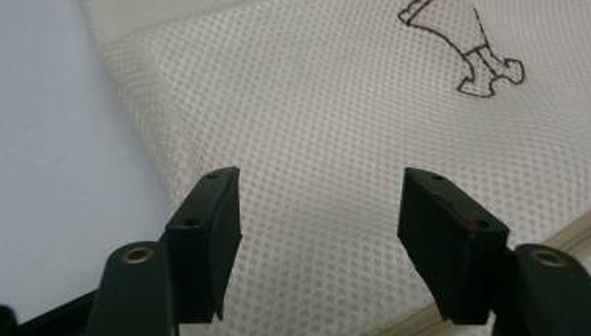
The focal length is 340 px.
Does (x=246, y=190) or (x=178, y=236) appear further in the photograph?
(x=246, y=190)

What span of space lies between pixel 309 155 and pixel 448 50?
0.109 metres

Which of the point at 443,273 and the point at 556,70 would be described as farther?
the point at 556,70

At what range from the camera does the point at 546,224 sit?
5.63 inches

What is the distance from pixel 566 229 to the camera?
0.472 feet

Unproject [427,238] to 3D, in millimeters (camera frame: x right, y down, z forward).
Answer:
(33, 18, 85)

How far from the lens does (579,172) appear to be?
0.159 m

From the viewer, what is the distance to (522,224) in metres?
0.141

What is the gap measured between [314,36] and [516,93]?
0.120 m

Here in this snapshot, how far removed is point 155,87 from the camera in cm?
17.3

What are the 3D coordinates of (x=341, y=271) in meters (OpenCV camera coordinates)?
(0.018, 0.042, 0.137)

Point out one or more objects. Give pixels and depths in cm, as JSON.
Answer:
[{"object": "zipper", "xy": [585, 222], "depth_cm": 14.7}, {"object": "emblem", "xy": [463, 40], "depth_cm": 20.7}]

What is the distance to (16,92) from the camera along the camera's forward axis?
0.190 meters

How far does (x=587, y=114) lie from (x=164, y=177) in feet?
0.726

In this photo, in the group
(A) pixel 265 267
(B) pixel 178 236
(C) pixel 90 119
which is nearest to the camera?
(B) pixel 178 236

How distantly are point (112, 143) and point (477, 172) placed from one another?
18.0 centimetres

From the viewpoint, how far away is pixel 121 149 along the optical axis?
0.171m

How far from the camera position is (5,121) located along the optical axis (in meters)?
0.178
